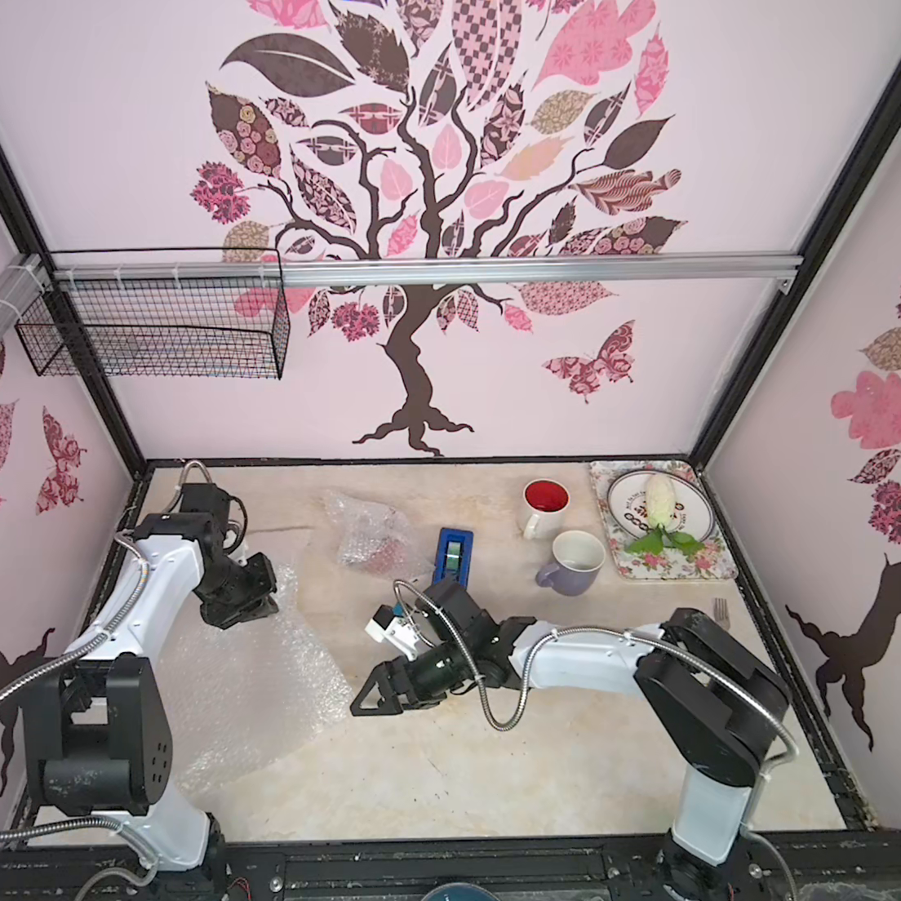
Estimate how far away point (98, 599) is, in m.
1.082
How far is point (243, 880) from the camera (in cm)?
73.8
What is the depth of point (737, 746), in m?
0.474
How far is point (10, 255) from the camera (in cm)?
87.1
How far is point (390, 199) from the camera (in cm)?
87.1
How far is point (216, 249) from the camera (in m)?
0.924
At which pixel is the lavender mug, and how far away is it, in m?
(578, 556), 1.024 m
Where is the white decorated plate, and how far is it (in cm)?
(694, 512), 112.9 cm
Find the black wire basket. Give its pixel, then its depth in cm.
(225, 314), 96.6 cm
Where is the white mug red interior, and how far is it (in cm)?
(544, 502), 108.3 cm
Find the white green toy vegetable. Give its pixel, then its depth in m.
(660, 493), 1.127 m
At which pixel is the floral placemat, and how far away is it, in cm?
(629, 565), 106.3 cm
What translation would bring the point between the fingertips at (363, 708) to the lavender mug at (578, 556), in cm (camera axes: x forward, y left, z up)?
20.0, -36.0, 19.9
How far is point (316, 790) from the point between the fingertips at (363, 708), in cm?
13.3
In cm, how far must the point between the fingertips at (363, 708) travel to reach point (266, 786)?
17.7
